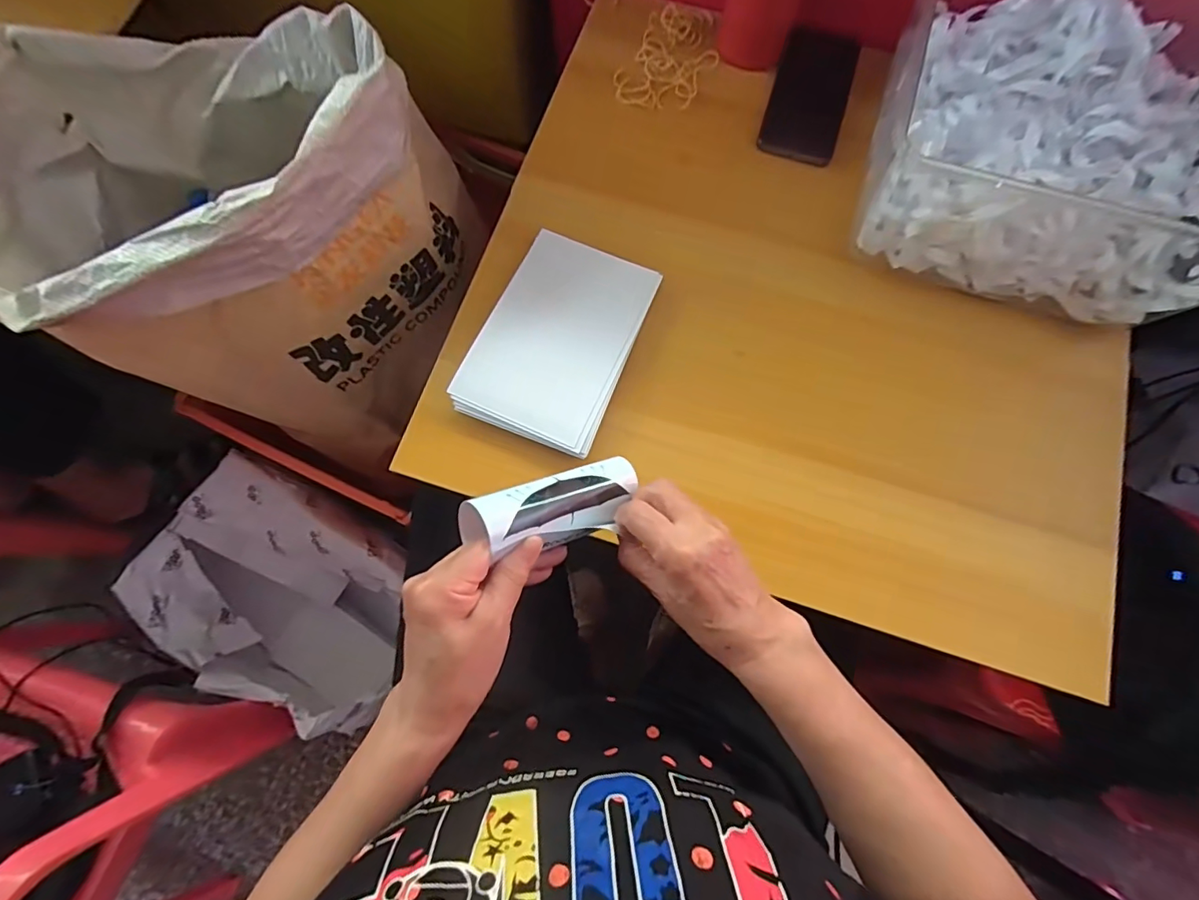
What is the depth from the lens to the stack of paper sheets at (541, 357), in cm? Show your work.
Opposite edges: (589, 245), (511, 433)
Real size parallel to the image plane ≈ 17.9 cm
Size in the image = √((589 − 511)² + (433 − 245)²) = 204 px
Focal length ≈ 520 px
Depth = focal length × real size / size in the image = 520 × 17.9 / 204 = 45.6 cm
